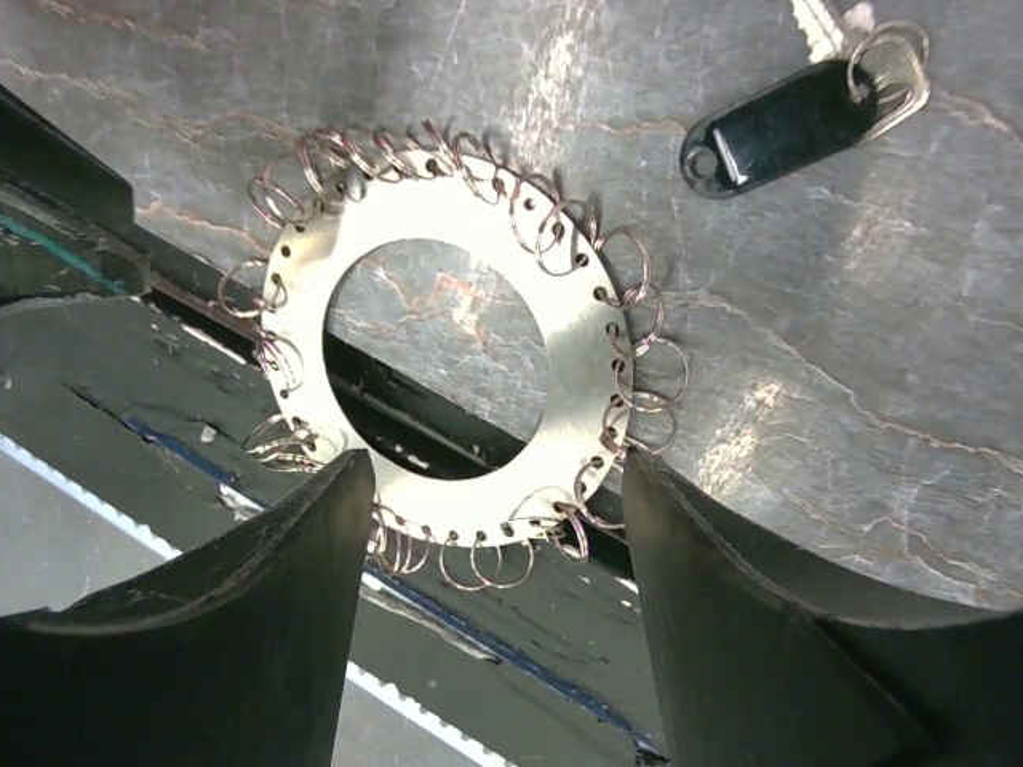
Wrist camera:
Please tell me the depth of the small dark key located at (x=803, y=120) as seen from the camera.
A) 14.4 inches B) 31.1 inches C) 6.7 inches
C) 6.7 inches

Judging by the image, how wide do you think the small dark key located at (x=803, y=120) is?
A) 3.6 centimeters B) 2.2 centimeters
B) 2.2 centimeters

